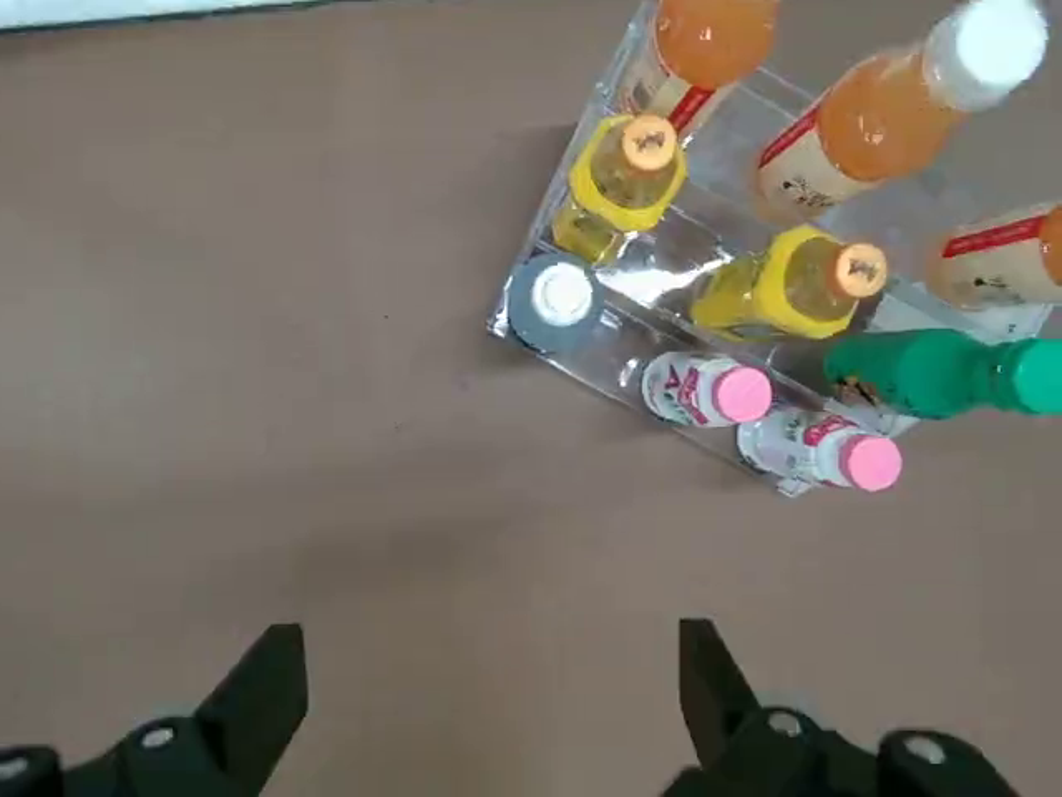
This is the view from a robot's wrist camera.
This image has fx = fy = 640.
Operator: Which direction should the green bottle seen at (920, 372) be nudged, right or left, to bring it sideways toward the orange cap seen at (651, 141) in the picture?
(A) left
(B) right
Robot: A
Operator: If image x increased to the left instead, would the x of the orange cap seen at (651, 141) minus the x of the green bottle seen at (920, 372) be negative or positive?
(A) negative
(B) positive
Robot: B
Operator: If this photo were mirrored left to right, would the small yellow bottle seen at (802, 289) end up on the left half?
(A) yes
(B) no
Robot: A
